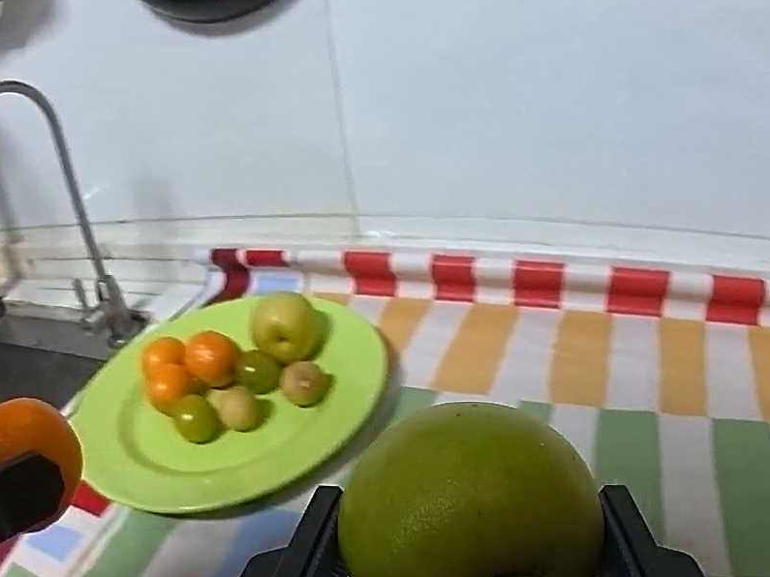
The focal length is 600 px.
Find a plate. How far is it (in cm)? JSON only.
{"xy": [141, 466], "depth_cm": 31.4}
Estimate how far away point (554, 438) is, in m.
0.104
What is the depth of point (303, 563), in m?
0.085
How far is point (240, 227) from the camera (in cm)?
50.7
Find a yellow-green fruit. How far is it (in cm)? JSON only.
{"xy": [470, 513], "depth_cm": 9.1}
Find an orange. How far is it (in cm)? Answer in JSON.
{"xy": [211, 356], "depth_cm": 36.3}
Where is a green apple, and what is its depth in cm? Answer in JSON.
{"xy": [287, 325], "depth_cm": 38.1}
